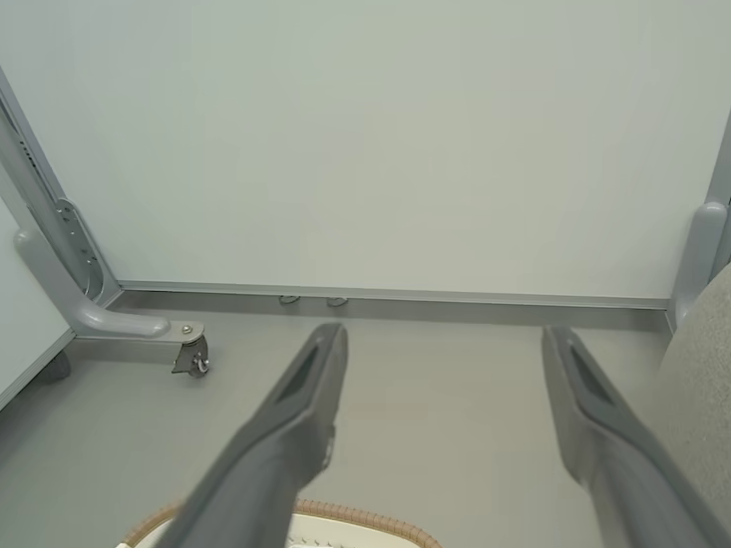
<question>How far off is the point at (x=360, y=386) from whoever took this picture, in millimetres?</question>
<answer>Approx. 763 mm</answer>
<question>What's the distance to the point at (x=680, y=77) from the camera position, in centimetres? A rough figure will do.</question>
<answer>Approx. 55 cm</answer>
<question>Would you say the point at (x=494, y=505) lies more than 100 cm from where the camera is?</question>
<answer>No</answer>
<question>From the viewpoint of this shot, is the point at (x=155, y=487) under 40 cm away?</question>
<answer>No</answer>
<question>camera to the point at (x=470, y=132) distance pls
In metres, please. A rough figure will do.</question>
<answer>Approx. 0.65 m</answer>
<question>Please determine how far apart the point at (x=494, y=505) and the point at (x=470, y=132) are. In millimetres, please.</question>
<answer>Approx. 476 mm</answer>
